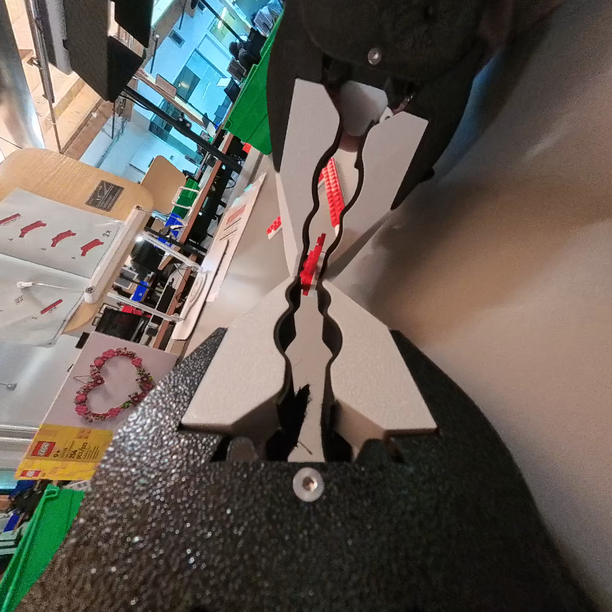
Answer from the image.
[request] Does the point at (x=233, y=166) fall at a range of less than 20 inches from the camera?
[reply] no
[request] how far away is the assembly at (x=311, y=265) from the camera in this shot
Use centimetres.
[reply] 14.1 centimetres from the camera.
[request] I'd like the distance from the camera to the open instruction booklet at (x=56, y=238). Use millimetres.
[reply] Depth: 432 millimetres.
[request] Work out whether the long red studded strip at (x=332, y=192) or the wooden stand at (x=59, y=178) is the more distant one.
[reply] Looks like the wooden stand.
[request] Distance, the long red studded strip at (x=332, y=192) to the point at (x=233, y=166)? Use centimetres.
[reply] 66.6 centimetres or so.
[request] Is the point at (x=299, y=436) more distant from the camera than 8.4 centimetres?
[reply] yes
